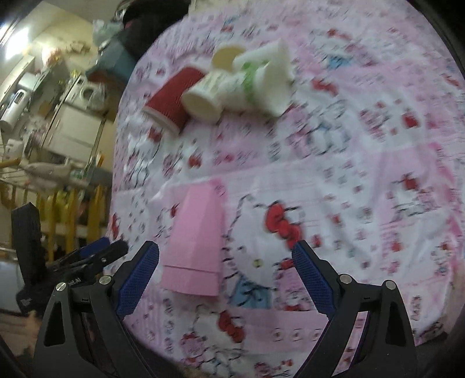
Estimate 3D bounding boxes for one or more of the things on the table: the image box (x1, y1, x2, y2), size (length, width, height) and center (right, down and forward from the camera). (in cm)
pink paper box: [161, 183, 224, 296], [12.5, 4.5, 6.9], [-3.7, 5.4, 19.2] cm

